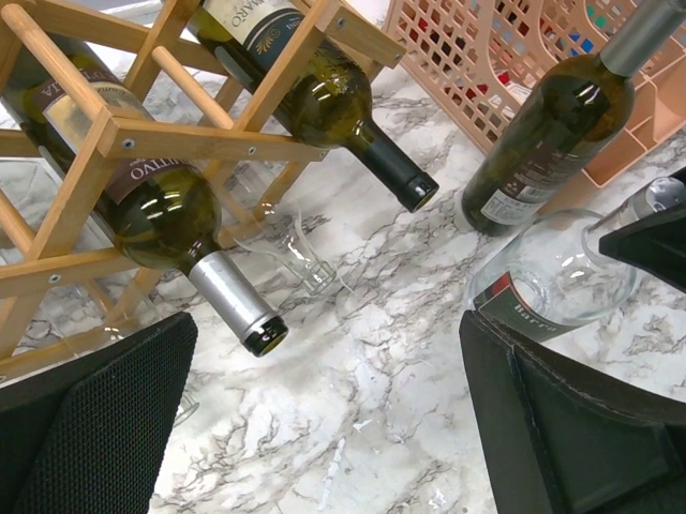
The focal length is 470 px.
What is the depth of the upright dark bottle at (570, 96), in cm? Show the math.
Actual size ≈ 7.2 cm
Edges: (547, 73), (614, 140)
Size in pixels = sqrt((614 - 547)^2 + (140 - 73)^2) = 95 px
Depth = focal length * actual size / size in pixels = 470 * 7.2 / 95 = 35.6 cm
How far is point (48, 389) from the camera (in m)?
0.08
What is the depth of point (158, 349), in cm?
11.9
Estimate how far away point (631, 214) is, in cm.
28.0
